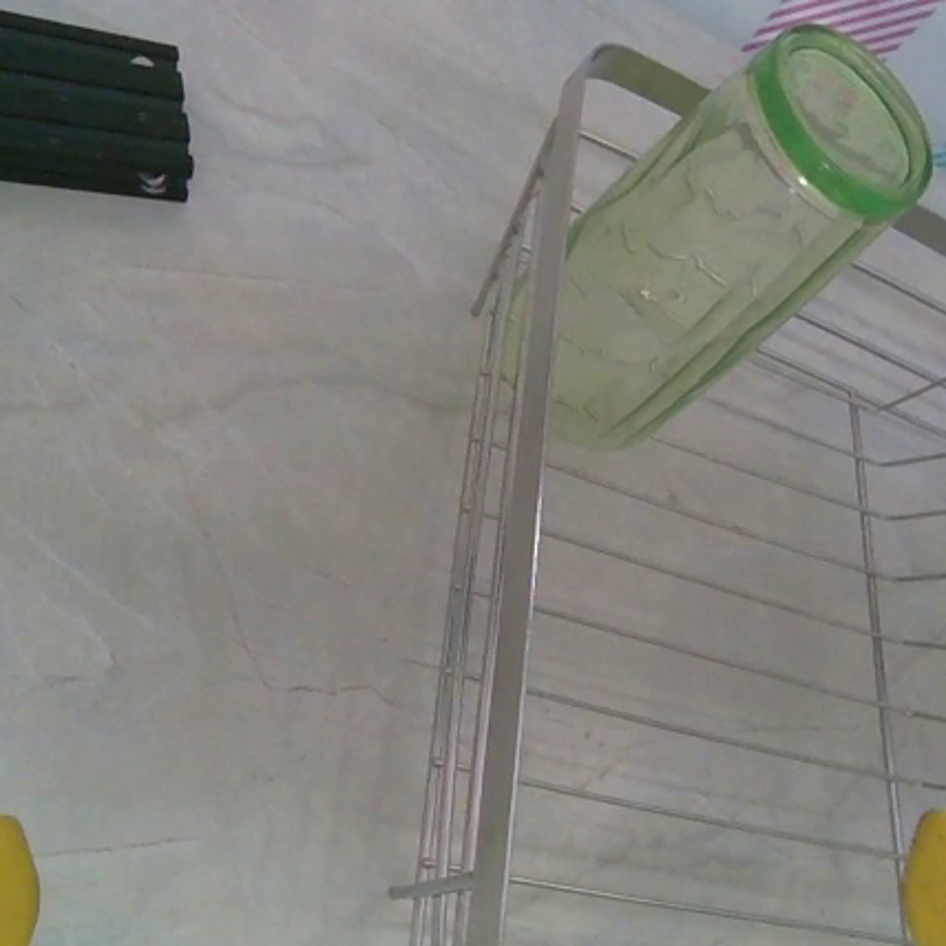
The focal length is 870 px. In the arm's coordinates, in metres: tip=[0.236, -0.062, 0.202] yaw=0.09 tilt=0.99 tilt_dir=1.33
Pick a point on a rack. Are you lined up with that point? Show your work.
Rack: at (858, 602)
Spot straight below the gripper: (172, 920)
Gap right in the image ≈ 0.296 m
Gap up in the image ≈ 0.143 m
Image right, in the arm's axes = (cos(yaw), sin(yaw)) = (cos(0.09), sin(0.09)) = (0.996, 0.090)
Image up, in the arm's axes = (-sin(yaw), cos(yaw)) = (-0.090, 0.996)
Move = gap right × image right + gap up × image up = 0.296 × (0.996, 0.090) + 0.143 × (-0.090, 0.996) = (0.282, 0.169) m
Target = tip + move = (0.236, -0.062) + (0.282, 0.169) = (0.518, 0.107) m
Distance to move = √(0.282² + 0.169²) = 0.329 m
Lined up (within 0.02 m)? 0.329 ≥ 0.02, so no
